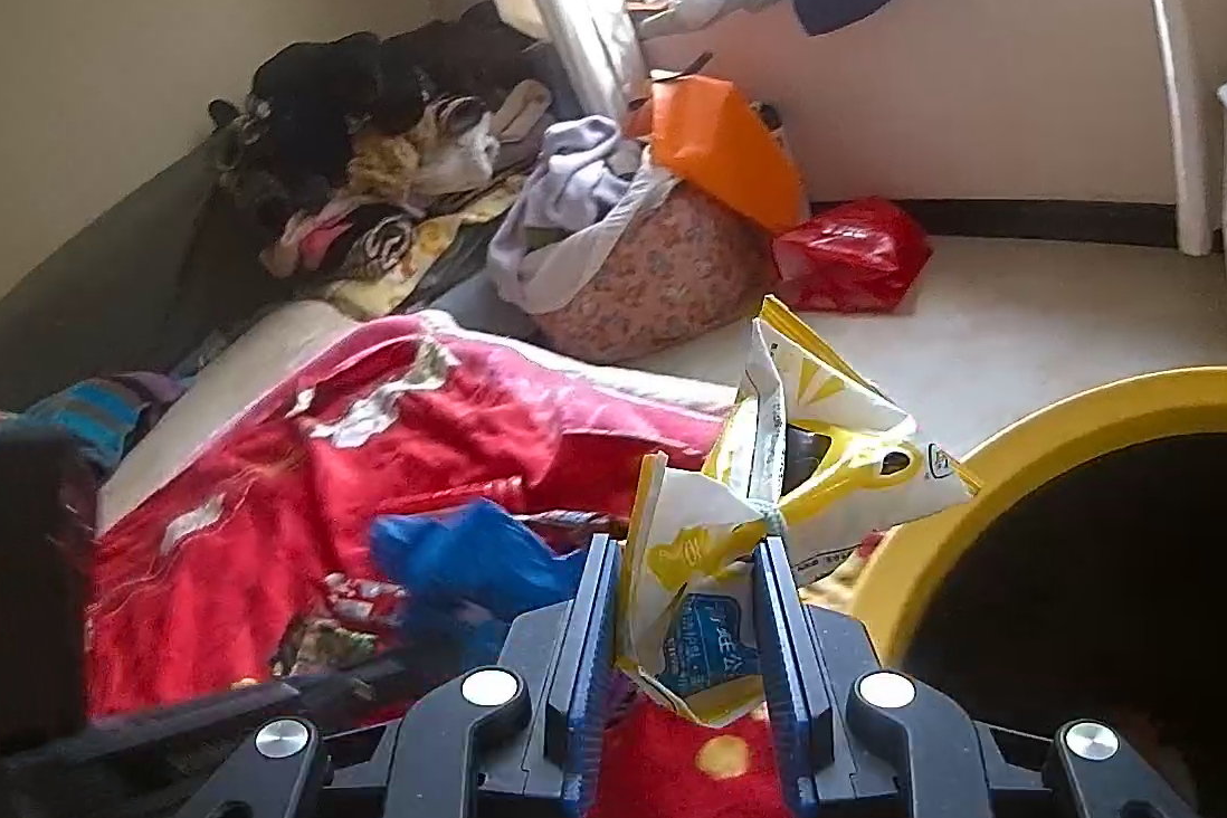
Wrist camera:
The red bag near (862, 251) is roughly 0.37 m across.
